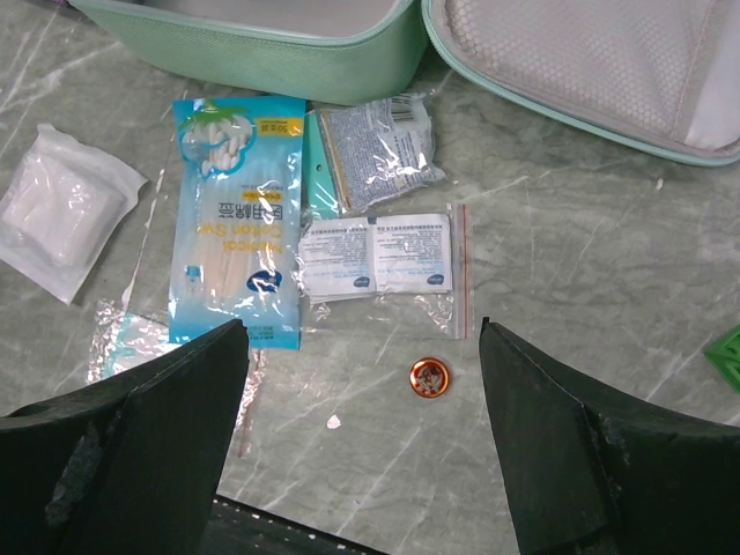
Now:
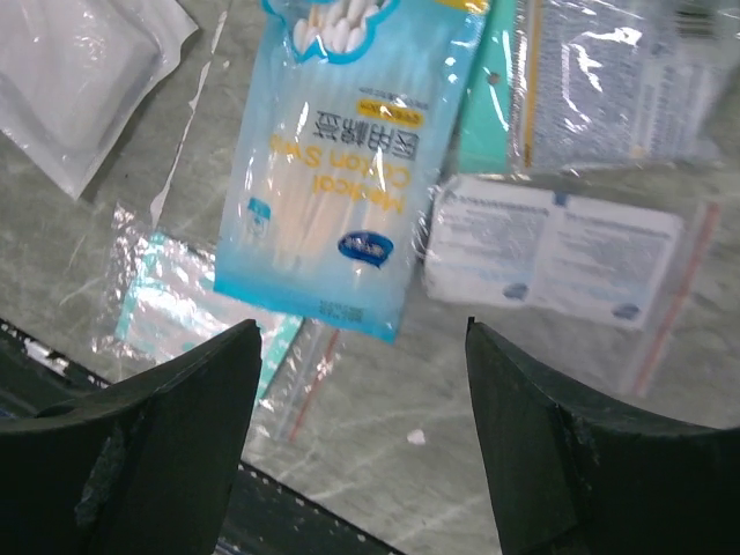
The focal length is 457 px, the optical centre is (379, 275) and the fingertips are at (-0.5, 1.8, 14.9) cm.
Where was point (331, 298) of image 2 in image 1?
[249, 324]
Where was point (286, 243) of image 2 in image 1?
[212, 290]
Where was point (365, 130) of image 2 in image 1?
[250, 208]
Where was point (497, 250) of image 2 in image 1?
[342, 258]
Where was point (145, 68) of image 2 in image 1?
[116, 210]
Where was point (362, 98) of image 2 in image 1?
[244, 191]
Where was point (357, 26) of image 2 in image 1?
[235, 155]
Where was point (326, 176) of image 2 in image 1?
[231, 240]
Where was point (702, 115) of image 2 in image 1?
[424, 154]
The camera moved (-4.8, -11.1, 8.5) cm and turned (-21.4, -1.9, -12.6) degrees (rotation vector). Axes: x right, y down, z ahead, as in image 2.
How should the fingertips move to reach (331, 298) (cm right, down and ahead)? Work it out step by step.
In image 1: (249, 324)
Lens distortion: small
With the camera's turn undone = (249, 324) rotated by (21.4, 1.9, 12.6) degrees = (272, 122)
Shift in y = 122 - 298 = -176 px
Pixels from centre = 122 - 275 = -153 px
Depth = (focal length · move down - pixels from centre · move ahead) / shift = (457 · (-11.1) - (-153) · 8.5) / (-176) = (-5072.7 - (-1300.5)) / (-176) = -3772.2 / (-176) = 21.4 cm
Right of the camera = (x - centre x) · depth / focal length = (331 - 379) · 21.4 / 457 = -2.2 cm
Down from the camera = (y - centre y) · depth / focal length = (298 - 275) · 21.4 / 457 = 1.1 cm
Offset = (right, down, depth) - fingertips = (-2.2, 1.1, 21.4) - (-0.5, 1.8, 14.9) = (-1.7, -0.7, 6.5) cm
Would closing now pinch that exact spot? no
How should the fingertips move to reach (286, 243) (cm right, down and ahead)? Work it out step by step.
In image 1: (212, 290)
Lens distortion: small
With the camera's turn undone = (212, 290) rotated by (21.4, 1.9, 12.6) degrees = (238, 76)
Shift in y = 76 - 243 = -167 px
Pixels from centre = 76 - 275 = -199 px
Depth = (focal length · move down - pixels from centre · move ahead) / shift = (457 · (-11.1) - (-199) · 8.5) / (-167) = (-5072.7 - (-1691.5)) / (-167) = -3381.2 / (-167) = 20.2 cm
Right of the camera = (x - centre x) · depth / focal length = (286 - 379) · 20.2 / 457 = -4.1 cm
Down from the camera = (y - centre y) · depth / focal length = (243 - 275) · 20.2 / 457 = -1.4 cm
Offset = (right, down, depth) - fingertips = (-4.1, -1.4, 20.2) - (-0.5, 1.8, 14.9) = (-3.6, -3.2, 5.3) cm
Would closing now pinch that exact spot? no
